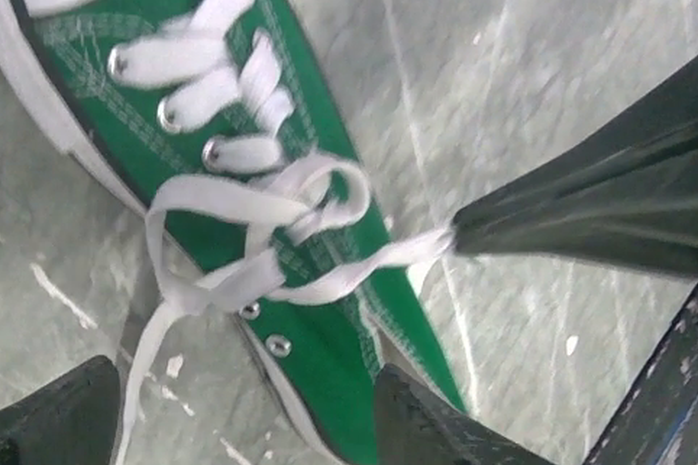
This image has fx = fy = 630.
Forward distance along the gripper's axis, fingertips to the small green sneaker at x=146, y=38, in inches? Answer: 3.1 in
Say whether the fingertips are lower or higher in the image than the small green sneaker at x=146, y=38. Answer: lower
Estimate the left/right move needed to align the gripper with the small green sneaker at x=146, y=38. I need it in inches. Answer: left 1.1 in
